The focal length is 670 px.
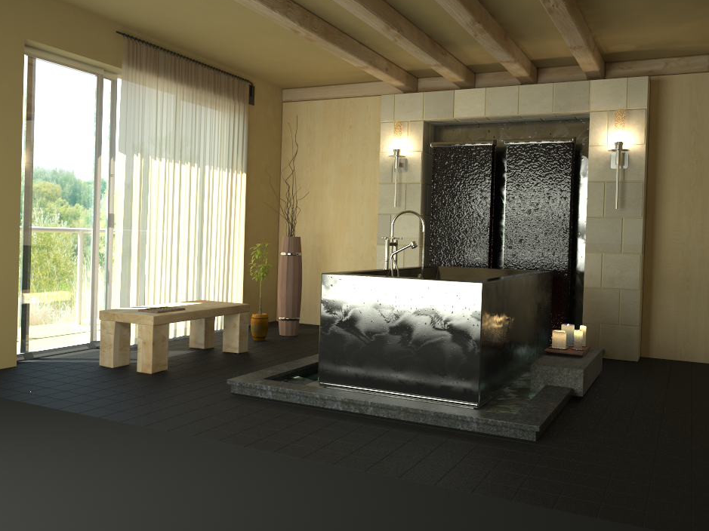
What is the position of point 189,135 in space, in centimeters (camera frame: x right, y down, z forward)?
(-153, -121, 622)

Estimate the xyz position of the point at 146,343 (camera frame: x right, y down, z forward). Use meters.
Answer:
(-1.44, 0.54, 4.67)

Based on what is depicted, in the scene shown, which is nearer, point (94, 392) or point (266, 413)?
point (266, 413)

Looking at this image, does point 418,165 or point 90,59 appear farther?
point 418,165

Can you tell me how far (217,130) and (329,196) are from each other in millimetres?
1456

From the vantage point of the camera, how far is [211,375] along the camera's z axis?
4.67 meters

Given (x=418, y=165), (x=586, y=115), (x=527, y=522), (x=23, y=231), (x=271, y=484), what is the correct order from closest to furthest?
(x=527, y=522) < (x=271, y=484) < (x=23, y=231) < (x=586, y=115) < (x=418, y=165)

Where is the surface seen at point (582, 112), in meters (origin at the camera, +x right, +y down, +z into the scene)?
(2.01, -1.35, 5.85)

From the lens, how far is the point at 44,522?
89.8 inches

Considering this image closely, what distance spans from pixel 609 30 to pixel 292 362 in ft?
11.5

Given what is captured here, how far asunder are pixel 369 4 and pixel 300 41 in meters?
1.43

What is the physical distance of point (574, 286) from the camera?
20.3ft

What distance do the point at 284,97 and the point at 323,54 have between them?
157 cm

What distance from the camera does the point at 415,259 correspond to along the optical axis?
259 inches

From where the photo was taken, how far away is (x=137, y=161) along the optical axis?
5644 mm

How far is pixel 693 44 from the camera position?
17.7 feet

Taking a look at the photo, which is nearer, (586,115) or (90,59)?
(90,59)

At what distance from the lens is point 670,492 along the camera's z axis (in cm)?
269

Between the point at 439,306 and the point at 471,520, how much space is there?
5.59 ft

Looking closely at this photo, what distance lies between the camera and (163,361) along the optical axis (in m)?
4.75

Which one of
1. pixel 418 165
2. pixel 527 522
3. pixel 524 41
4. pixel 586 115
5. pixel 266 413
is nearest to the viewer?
pixel 527 522

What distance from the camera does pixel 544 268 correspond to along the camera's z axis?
6.03 meters

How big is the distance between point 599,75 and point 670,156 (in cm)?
95
